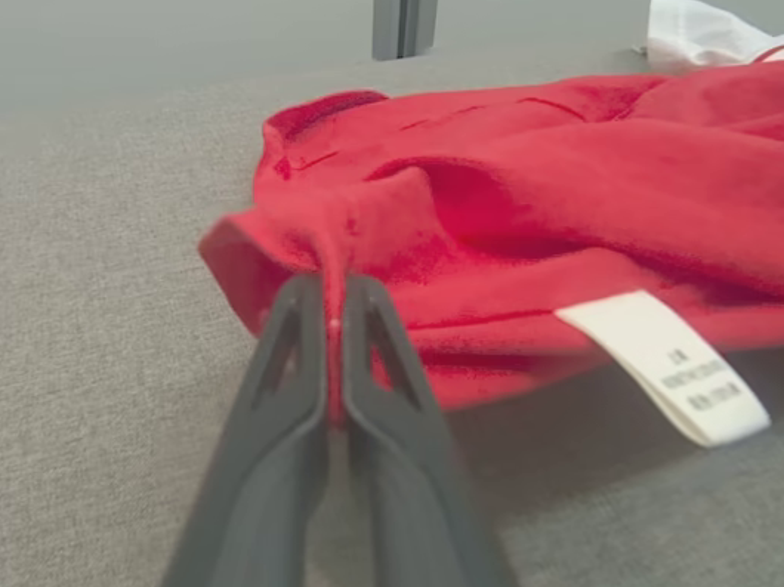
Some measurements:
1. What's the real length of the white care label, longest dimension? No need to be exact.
31 mm
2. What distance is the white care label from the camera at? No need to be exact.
121 mm
